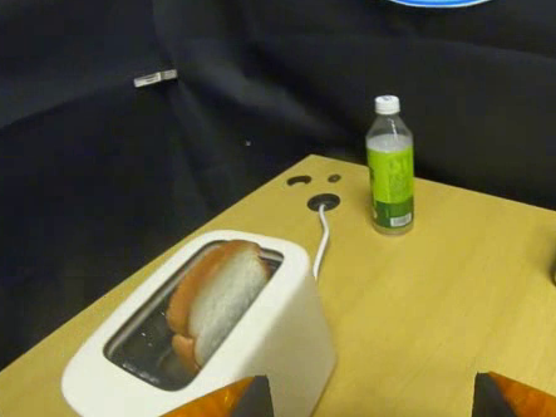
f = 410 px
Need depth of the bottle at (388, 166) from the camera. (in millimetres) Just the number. 526
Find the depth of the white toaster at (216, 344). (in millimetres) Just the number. 239
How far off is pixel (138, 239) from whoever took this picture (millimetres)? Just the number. 963
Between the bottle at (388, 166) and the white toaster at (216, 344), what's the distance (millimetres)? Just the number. 377
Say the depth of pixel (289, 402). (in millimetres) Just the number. 293
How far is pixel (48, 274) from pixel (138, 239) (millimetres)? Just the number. 250
